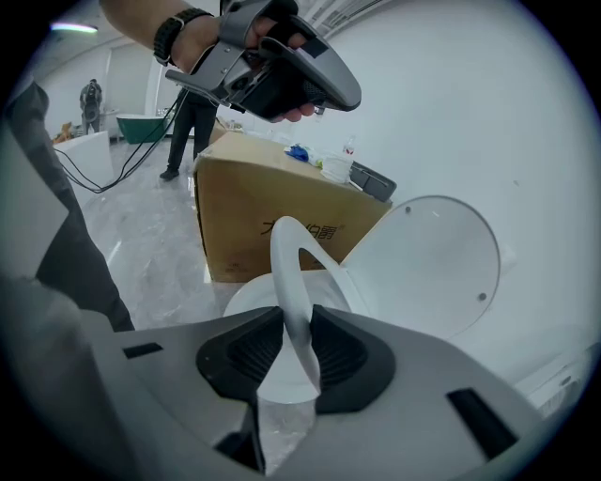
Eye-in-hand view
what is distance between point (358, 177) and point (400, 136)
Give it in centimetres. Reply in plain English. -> 36.0 centimeters or so.
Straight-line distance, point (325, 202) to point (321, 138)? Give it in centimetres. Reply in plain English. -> Estimated: 116.2 centimeters.
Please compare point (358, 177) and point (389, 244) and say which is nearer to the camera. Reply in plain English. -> Point (389, 244) is in front.
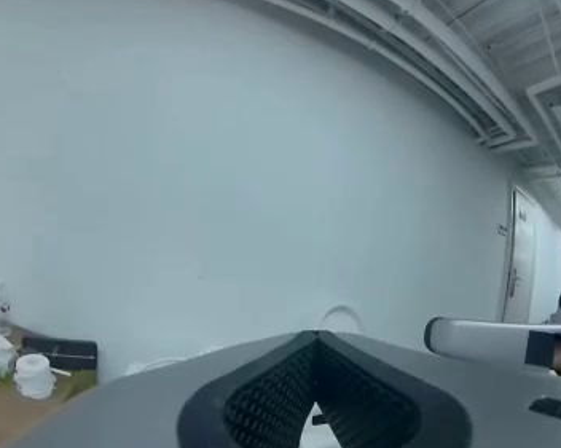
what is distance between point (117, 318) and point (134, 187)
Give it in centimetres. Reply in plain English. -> 54.1 centimeters or so.
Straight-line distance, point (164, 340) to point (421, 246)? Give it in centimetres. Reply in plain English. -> Estimated: 154.0 centimeters.
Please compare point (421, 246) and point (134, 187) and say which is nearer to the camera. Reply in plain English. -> Point (134, 187) is in front.
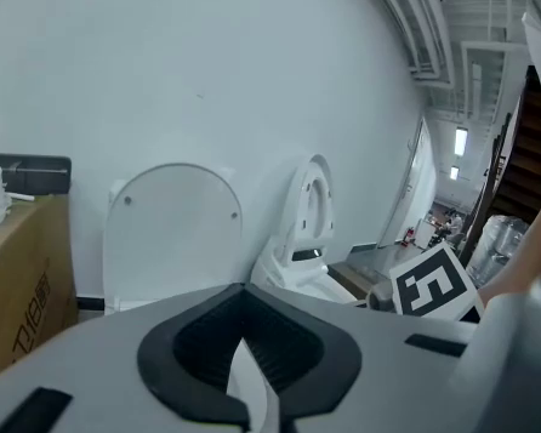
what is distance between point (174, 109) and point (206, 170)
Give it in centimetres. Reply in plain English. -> 33.5 centimeters or so.
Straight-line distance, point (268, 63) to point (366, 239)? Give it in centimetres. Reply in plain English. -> Estimated: 215.5 centimeters.
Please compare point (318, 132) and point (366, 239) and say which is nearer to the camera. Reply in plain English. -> Point (318, 132) is in front.
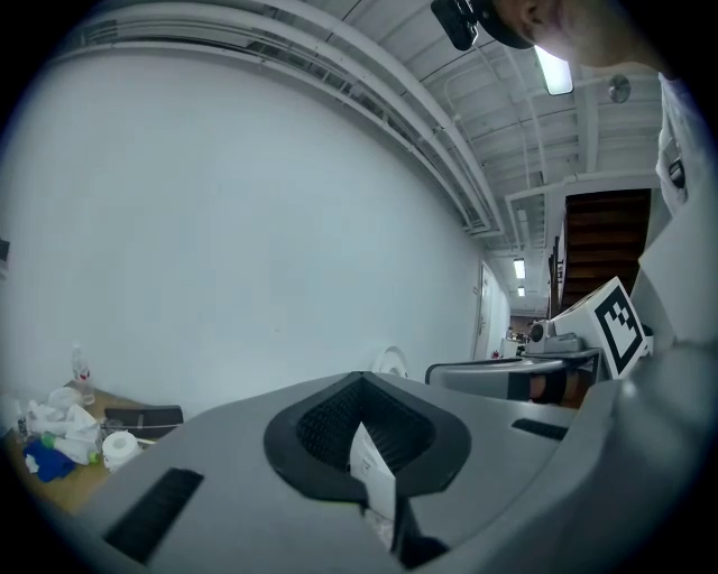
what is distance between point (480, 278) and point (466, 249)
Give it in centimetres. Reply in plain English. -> 79.1 centimeters or so.
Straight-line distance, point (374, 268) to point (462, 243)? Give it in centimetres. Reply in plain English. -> Estimated: 168.1 centimeters.
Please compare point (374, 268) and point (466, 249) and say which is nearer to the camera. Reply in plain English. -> Point (374, 268) is in front.
